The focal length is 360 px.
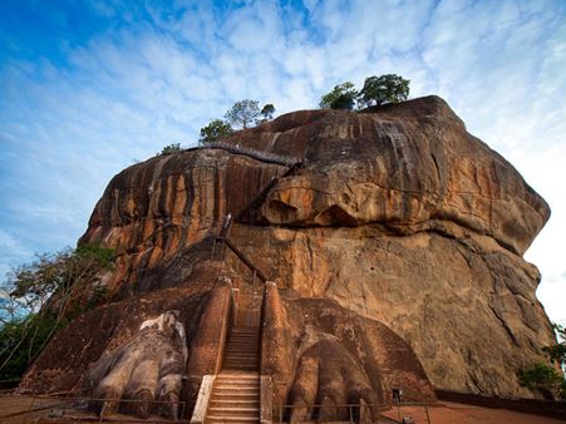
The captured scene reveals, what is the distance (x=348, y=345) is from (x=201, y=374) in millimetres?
5053

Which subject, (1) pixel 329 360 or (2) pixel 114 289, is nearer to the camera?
(1) pixel 329 360

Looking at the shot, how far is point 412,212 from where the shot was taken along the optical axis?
966 inches

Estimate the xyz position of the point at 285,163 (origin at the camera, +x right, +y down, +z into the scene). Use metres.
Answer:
(0.18, -3.64, 27.04)

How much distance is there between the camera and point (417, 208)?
2463 cm

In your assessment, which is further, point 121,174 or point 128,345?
point 121,174

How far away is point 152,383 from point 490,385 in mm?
18617

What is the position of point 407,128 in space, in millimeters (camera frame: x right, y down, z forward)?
(9113, -6118, 26527)

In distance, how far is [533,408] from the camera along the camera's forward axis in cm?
1348

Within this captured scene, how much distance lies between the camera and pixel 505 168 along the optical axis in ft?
94.1

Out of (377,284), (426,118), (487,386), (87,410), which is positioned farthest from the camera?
(426,118)

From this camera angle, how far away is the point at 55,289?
21807mm

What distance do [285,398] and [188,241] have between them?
1780 cm

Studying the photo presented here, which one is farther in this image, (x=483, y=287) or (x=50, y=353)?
(x=483, y=287)

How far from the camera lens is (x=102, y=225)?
95.5ft

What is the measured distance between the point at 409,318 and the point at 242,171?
49.0 ft

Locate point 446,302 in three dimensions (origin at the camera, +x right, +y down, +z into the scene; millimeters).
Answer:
(10326, 5767, 22725)

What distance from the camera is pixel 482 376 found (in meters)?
19.7

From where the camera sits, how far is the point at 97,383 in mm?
9804

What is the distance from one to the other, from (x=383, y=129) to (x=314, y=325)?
18859mm

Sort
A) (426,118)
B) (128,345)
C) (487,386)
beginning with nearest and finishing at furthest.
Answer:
(128,345)
(487,386)
(426,118)

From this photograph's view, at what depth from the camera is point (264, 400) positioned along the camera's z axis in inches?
307

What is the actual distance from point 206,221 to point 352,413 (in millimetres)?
19425
